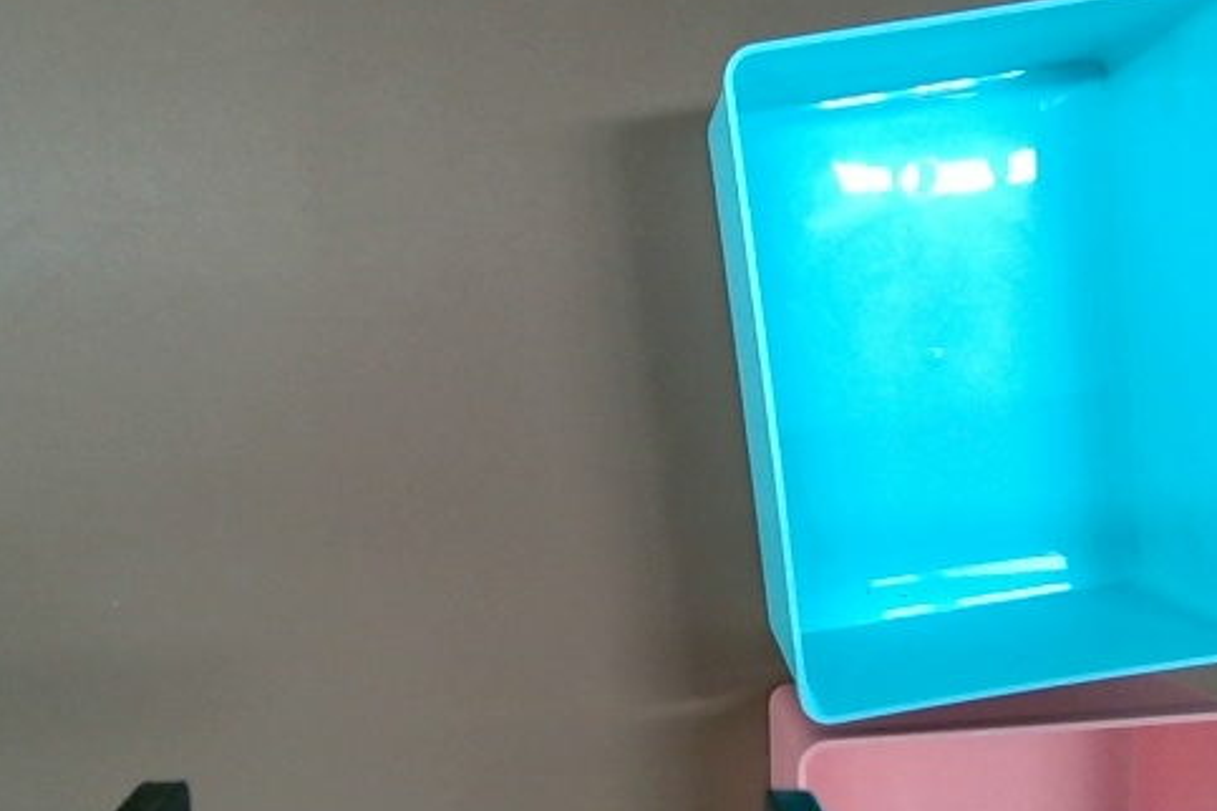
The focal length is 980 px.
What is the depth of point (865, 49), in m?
0.455
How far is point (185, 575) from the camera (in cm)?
55.3
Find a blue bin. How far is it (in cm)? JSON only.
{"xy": [994, 212], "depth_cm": 53.7}
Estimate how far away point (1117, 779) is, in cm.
57.5
